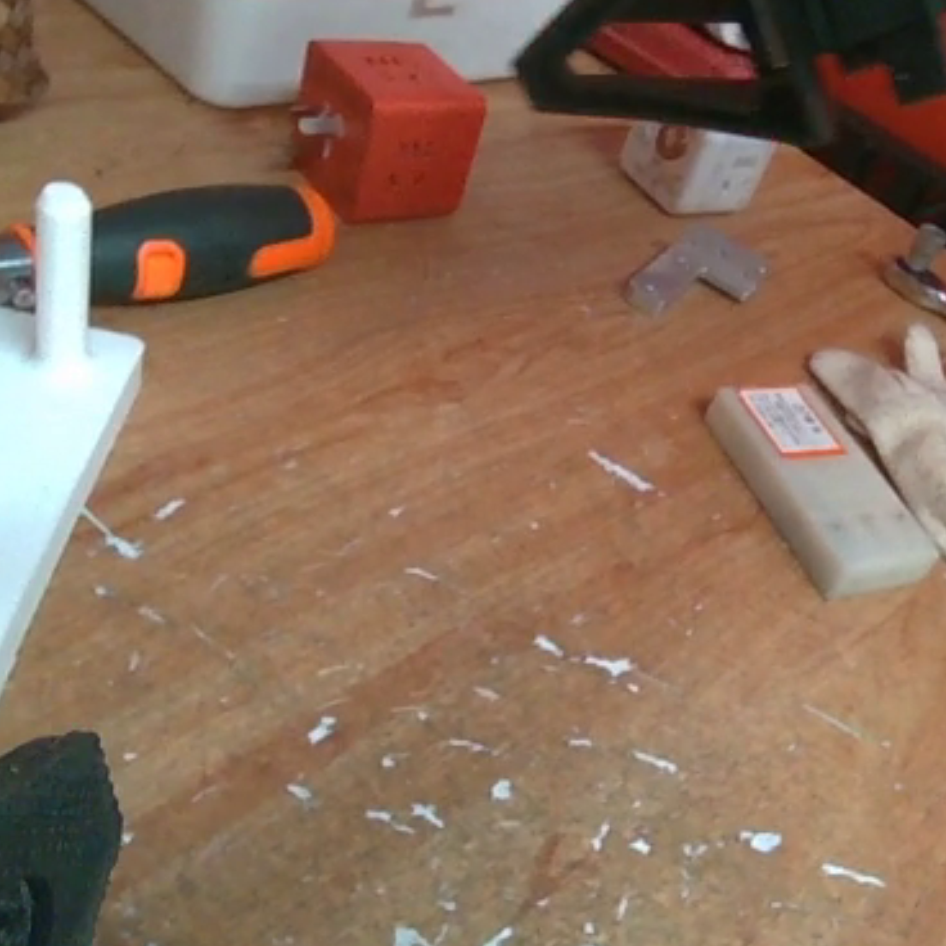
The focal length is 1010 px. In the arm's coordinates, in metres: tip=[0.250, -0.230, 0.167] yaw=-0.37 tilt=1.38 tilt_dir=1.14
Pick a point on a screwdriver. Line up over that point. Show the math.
Screwdriver: pixel (214, 240)
Spot straight below the gripper: below the picture
Offset right in the picture ≈ -0.104 m
Offset up in the picture ≈ 0.262 m
Picture right, in the arm's axes = (cos(yaw), sin(yaw)) = (cos(-0.37), sin(-0.37)) = (0.932, -0.362)
Picture up, in the arm's axes = (-sin(yaw), cos(yaw)) = (0.362, 0.932)
Move = offset right × picture right + offset up × picture up = -0.104 × (0.932, -0.362) + 0.262 × (0.362, 0.932) = (-0.002, 0.282) m
Target = tip + move = (0.250, -0.230) + (-0.002, 0.282) = (0.248, 0.052) m
Length of the move = √((-0.002)² + 0.282²) = 0.282 m
Lined up to begin with (within 0.02 m)? 0.282 ≥ 0.02, so no
